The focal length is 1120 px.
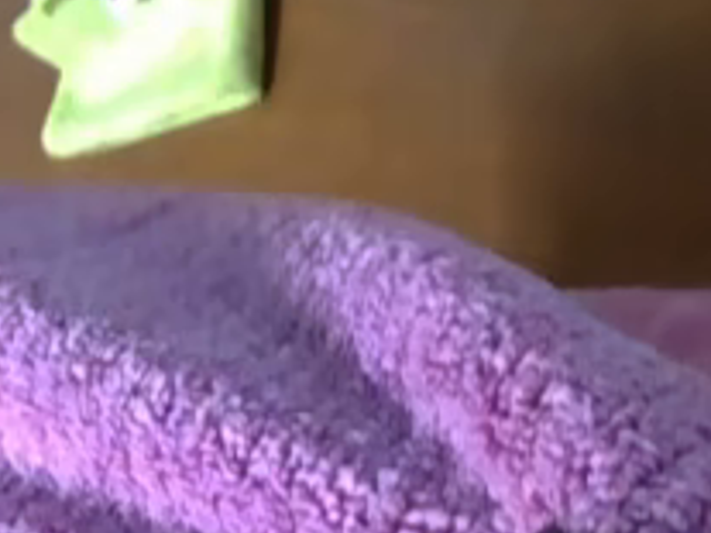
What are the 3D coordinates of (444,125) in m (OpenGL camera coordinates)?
(0.040, 0.062, -0.487)

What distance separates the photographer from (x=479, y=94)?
1.563ft

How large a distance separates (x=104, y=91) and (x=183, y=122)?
0.185 ft

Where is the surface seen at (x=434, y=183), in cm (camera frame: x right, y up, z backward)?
(3.6, 3.6, -48.4)

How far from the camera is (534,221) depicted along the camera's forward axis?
44.1 cm

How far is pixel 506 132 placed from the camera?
0.461 meters

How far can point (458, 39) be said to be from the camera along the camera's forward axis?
494 millimetres

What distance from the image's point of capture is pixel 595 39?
437 millimetres

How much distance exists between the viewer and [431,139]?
491mm

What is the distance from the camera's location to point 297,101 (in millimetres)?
563

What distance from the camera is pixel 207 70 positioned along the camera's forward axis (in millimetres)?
586

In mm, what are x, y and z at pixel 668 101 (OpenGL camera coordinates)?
(118, 62, -406)

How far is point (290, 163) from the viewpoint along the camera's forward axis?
0.557 meters
